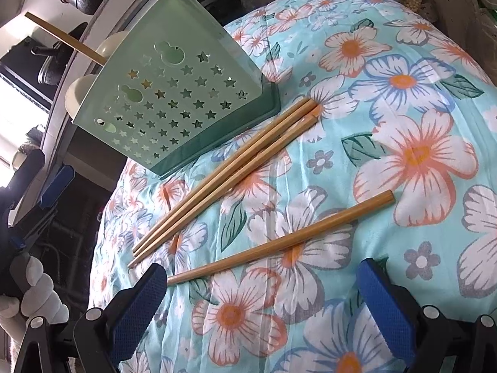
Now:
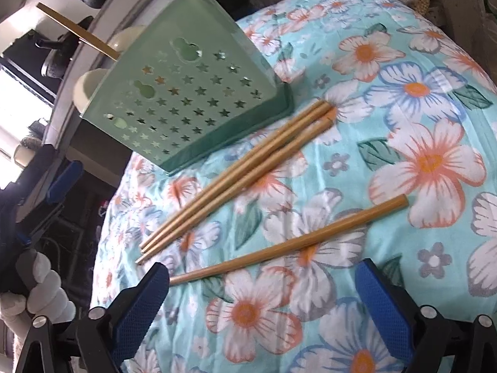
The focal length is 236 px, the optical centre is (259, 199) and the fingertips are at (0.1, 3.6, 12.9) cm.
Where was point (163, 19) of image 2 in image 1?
[146, 23]
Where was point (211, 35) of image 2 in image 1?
[194, 38]
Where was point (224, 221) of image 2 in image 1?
[211, 222]
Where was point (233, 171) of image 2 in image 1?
[219, 172]
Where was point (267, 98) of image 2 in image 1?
[252, 98]
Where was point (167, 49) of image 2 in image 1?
[151, 53]
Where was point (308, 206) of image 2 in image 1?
[292, 205]
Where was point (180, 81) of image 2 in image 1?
[165, 84]
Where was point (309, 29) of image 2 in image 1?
[297, 28]
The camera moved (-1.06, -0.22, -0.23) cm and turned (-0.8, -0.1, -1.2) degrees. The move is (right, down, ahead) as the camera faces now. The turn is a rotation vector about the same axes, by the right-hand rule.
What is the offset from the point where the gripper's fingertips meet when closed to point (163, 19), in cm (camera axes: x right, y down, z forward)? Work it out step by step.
Same point in image 1: (146, 23)
Lens distortion: too large to triangulate
Depth by eye ≈ 12.3 cm
Right of the camera ≈ -7.0 cm
Down from the camera ≈ -13.0 cm
Offset = (right, down, depth) - fingertips = (-7.0, -13.0, 12.3) - (0.1, 3.6, 12.9) = (-7.1, -16.6, -0.6) cm
Between the fingers? no
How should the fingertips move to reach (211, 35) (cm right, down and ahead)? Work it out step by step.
Same point in image 1: (194, 38)
Lens distortion: too large to triangulate
Depth by eye ≈ 14.2 cm
Right of the camera ≈ -3.6 cm
Down from the camera ≈ -12.1 cm
Offset = (right, down, depth) - fingertips = (-3.6, -12.1, 14.2) - (0.1, 3.6, 12.9) = (-3.7, -15.7, 1.3) cm
Between the fingers? no
